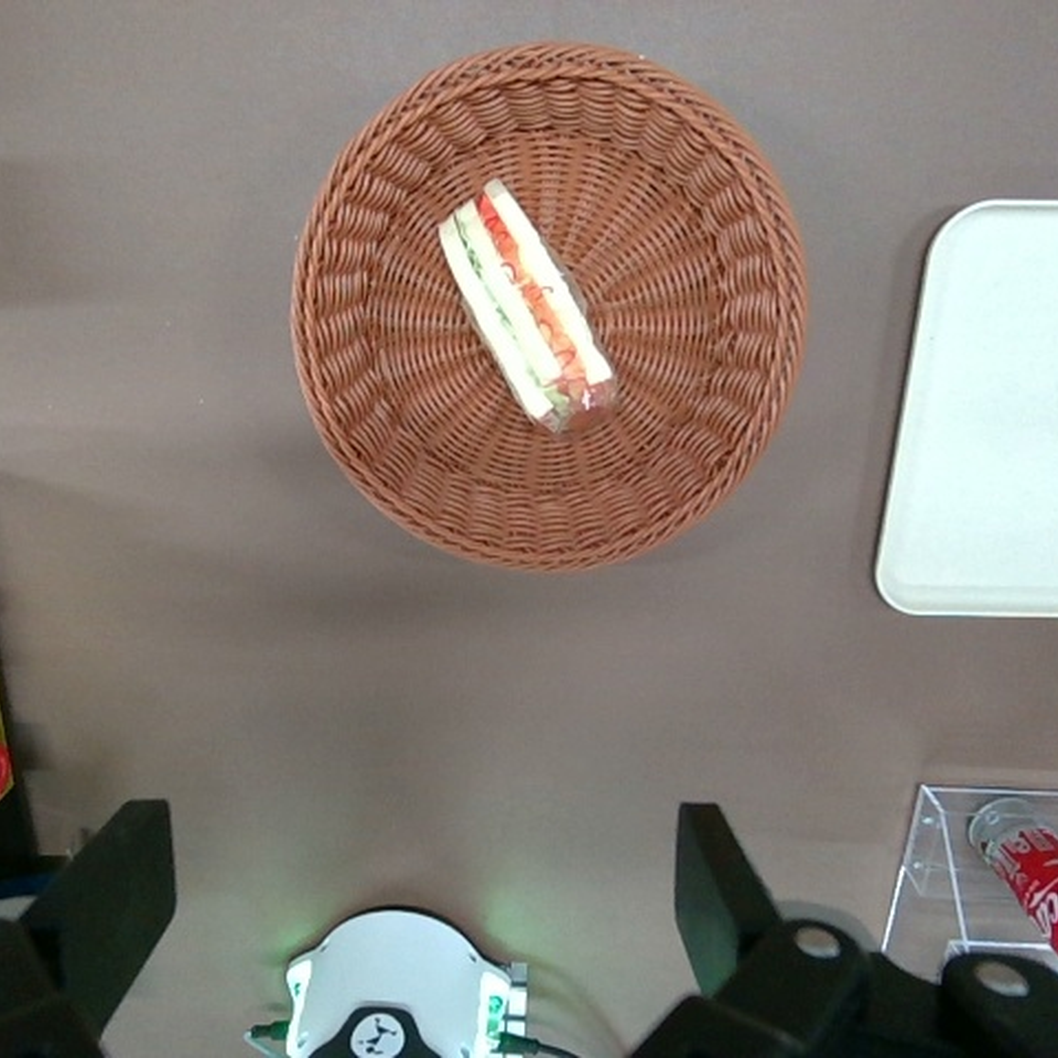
Prompt: Let me know whether the sandwich exceeds 38 mm in width.
A) Yes B) No
Response: A

Prompt: Give the depth of the sandwich relative to the camera.
A) 885 mm B) 443 mm
Response: B

